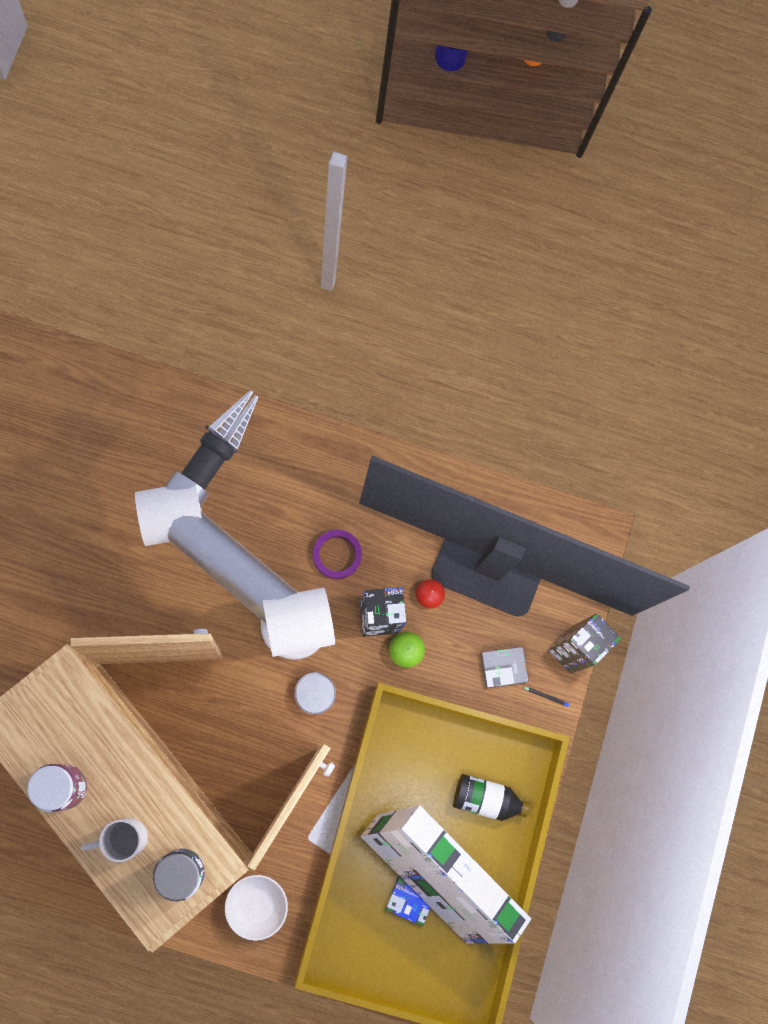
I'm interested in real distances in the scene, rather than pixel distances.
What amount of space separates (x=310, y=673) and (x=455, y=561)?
38.6cm

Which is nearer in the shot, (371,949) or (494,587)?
(371,949)

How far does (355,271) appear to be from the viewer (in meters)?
3.57

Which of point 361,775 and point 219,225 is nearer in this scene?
point 361,775

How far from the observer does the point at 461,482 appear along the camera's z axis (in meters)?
2.69

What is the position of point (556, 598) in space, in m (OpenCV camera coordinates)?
(0.365, 0.183, 2.659)

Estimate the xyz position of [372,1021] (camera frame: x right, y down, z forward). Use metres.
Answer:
(-0.029, 1.284, 3.168)

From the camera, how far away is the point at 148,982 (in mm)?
3148

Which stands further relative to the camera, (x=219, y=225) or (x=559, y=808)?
(x=219, y=225)

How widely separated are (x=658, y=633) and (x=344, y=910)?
3.655ft

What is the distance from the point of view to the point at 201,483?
7.732 feet

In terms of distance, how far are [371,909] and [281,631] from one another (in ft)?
2.19

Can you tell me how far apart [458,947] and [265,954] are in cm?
38.2

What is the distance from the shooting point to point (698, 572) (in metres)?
2.96

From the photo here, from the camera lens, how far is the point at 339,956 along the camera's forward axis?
2.48 meters

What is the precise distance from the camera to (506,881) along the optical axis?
2.53m

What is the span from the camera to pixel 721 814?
229.1 cm
